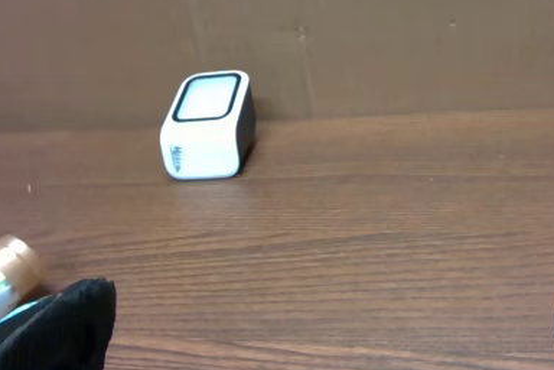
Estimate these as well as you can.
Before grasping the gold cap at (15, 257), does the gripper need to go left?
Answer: yes
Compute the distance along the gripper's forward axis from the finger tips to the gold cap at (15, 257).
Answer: Roughly 21.1 cm.
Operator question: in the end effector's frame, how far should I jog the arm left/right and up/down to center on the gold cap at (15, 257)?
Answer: 24.9 cm left; 16.4 cm down.
